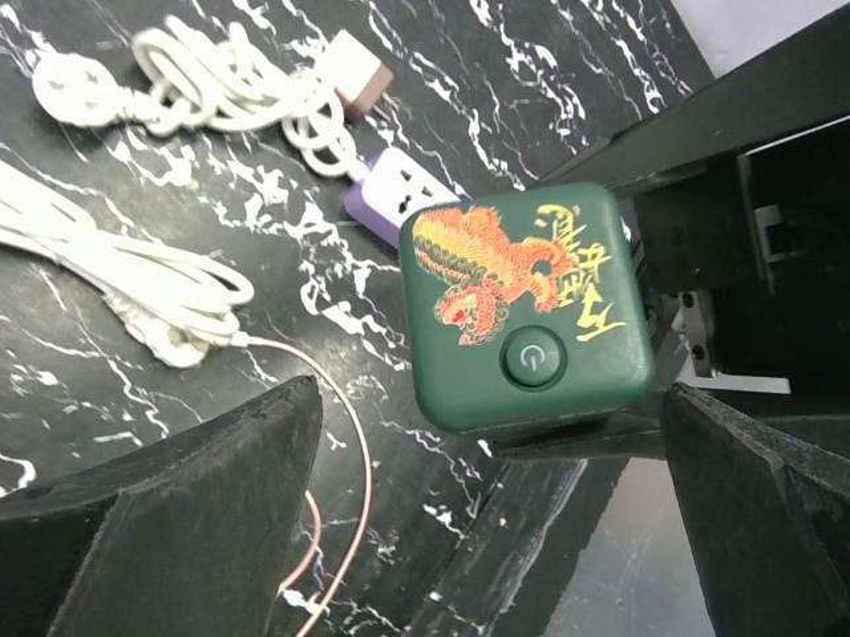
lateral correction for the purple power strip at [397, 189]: left
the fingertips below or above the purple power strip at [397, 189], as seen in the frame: below
